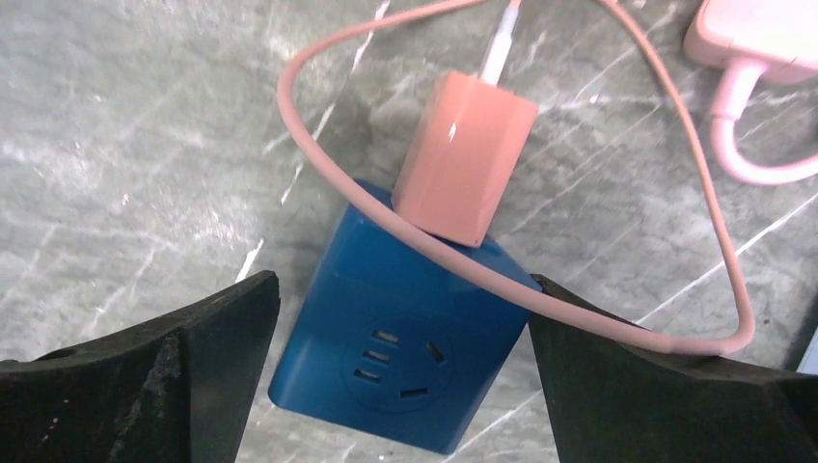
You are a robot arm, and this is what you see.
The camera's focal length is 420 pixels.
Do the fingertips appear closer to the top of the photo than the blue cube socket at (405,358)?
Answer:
Yes.
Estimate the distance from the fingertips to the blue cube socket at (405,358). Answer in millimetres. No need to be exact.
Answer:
39 millimeters.
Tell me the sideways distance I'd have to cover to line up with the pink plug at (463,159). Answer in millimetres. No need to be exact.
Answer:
Right 18 millimeters.
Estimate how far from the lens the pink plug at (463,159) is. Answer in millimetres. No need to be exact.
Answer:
112 millimeters.
